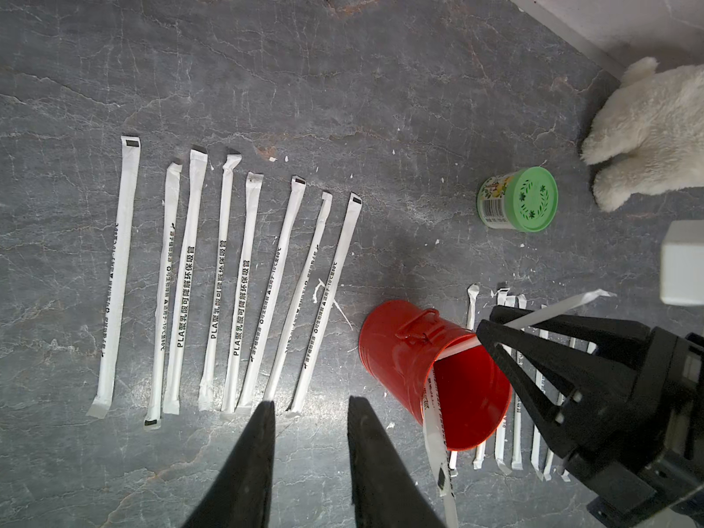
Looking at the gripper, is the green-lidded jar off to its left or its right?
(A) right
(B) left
A
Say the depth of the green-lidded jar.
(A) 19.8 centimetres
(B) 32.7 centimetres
B
